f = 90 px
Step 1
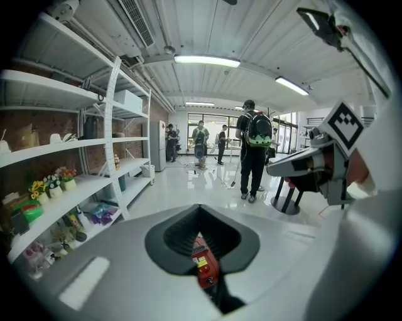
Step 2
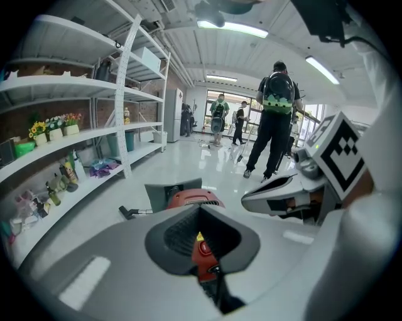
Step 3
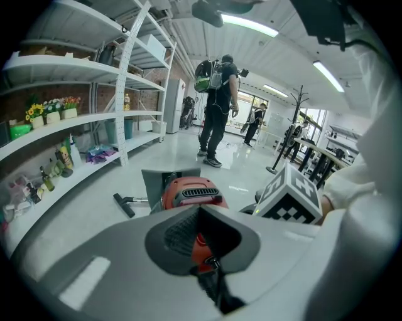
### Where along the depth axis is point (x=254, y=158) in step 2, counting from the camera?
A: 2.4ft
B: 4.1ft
B: 4.1ft

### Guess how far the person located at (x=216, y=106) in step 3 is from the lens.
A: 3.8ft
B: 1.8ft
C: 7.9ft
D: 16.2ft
A: 3.8ft

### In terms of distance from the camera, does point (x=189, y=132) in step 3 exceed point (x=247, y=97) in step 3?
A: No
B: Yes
A: No

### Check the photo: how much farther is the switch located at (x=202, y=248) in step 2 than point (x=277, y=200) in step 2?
0.3ft

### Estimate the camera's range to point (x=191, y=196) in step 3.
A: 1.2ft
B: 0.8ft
B: 0.8ft

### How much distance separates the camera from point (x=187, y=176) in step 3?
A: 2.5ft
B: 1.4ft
B: 1.4ft

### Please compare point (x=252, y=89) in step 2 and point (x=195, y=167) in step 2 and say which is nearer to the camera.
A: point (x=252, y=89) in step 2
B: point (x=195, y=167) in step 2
B: point (x=195, y=167) in step 2

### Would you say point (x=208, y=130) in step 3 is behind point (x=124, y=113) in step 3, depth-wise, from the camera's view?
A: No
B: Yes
B: Yes

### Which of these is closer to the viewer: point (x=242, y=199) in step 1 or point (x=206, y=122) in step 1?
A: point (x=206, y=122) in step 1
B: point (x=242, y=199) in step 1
B: point (x=242, y=199) in step 1

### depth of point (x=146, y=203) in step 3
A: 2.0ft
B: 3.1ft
A: 2.0ft

